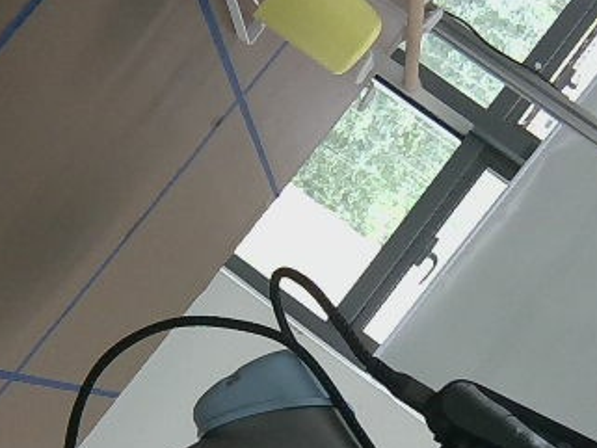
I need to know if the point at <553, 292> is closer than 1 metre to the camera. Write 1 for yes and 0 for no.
0
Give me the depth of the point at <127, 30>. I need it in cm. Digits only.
72.0
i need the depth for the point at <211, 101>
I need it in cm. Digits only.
94.8
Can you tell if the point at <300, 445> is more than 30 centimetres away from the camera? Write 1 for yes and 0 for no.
1
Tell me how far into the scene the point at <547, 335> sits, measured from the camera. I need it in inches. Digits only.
98.2
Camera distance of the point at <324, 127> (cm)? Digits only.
137.8
